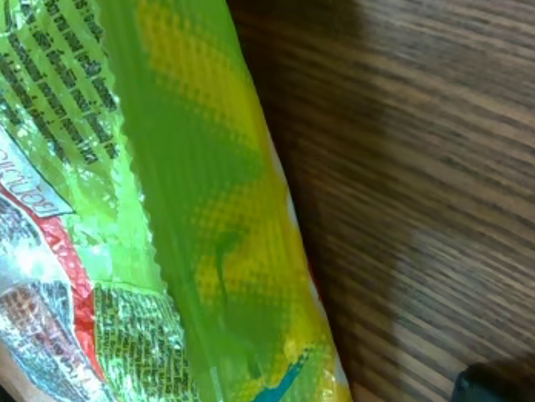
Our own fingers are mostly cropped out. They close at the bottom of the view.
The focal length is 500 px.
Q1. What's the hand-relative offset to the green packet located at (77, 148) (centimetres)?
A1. Left 2.5 centimeters / up 4.5 centimeters / forward 1.1 centimeters

